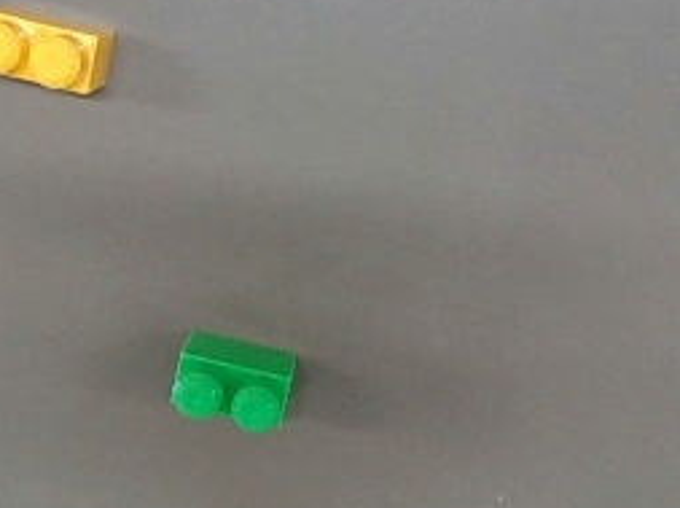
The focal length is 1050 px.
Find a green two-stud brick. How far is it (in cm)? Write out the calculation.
Pixel: (232, 377)
Endpoints: (178, 370), (288, 395)
Size in the image = √((288 − 178)² + (395 − 370)²) = 113 px
Actual size ≈ 6.1 cm
Distance = focal length × actual size / size in the image = 1050 × 6.1 / 113 = 56.7 cm
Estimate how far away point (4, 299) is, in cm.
60.1
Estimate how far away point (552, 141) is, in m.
0.57
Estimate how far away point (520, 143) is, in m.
0.57
